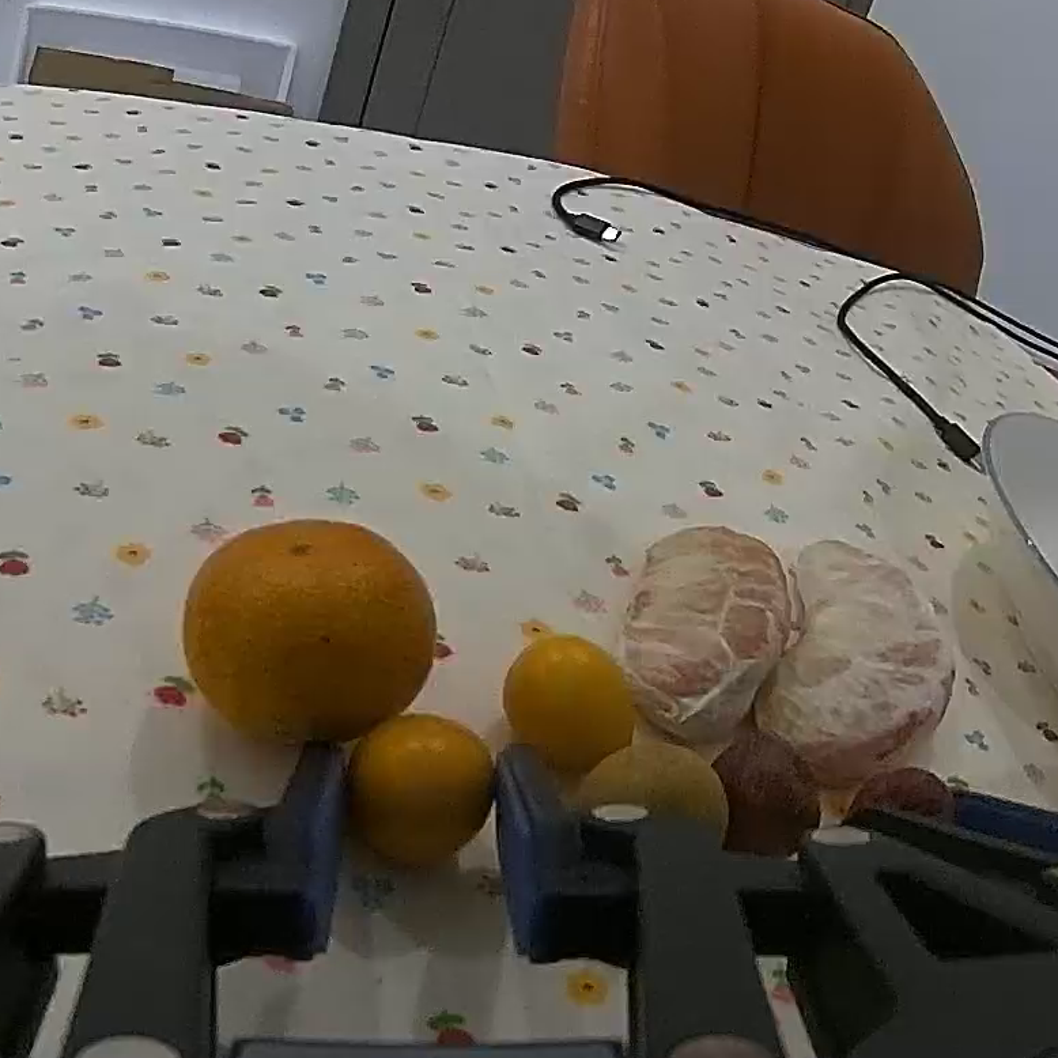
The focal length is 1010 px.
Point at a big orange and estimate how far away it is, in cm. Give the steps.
Pixel: (312, 624)
Endpoints: (182, 630), (434, 630)
Apparent size = 434 - 182 = 252 px
Actual size ≈ 4.3 cm
Depth = focal length · actual size / apparent size = 1010 · 4.3 / 252 = 17.2 cm
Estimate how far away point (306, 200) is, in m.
0.401
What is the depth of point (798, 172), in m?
0.738
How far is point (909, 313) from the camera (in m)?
0.521
